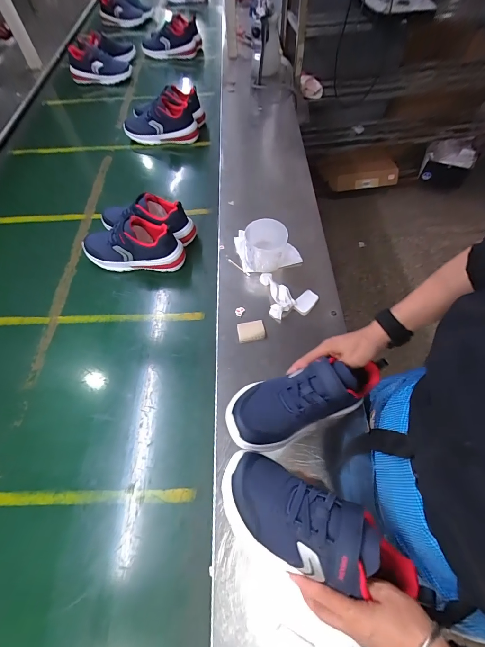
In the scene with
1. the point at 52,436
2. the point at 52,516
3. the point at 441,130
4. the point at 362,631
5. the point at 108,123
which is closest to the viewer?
the point at 362,631

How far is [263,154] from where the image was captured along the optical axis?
1122mm

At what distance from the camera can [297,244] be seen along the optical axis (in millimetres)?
719

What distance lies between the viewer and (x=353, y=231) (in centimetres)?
166.3

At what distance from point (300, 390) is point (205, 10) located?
2.22m

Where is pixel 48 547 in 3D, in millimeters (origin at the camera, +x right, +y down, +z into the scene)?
(-305, 351, 468)

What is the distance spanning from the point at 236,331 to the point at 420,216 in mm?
1613

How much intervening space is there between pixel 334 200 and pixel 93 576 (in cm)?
187.8

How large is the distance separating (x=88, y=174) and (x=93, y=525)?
42.97 inches

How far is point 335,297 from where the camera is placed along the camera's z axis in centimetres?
64.4

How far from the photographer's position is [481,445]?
21.8 cm

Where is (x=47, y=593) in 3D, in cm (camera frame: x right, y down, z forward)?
(-28.6, 39.7, 43.8)

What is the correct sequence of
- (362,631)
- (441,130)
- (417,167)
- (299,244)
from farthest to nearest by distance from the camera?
(417,167) → (441,130) → (299,244) → (362,631)

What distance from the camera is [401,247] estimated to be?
63.80 inches

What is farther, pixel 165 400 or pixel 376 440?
pixel 165 400

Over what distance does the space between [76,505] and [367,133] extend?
1.97 m

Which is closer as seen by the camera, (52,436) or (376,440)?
(376,440)

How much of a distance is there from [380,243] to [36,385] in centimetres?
167.8

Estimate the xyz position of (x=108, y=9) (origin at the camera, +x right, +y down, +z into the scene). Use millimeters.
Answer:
(-665, -1562, 1481)

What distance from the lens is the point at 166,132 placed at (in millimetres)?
1001

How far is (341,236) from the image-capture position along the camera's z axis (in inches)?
65.57

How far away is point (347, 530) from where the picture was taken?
327 mm

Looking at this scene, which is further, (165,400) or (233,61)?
(233,61)
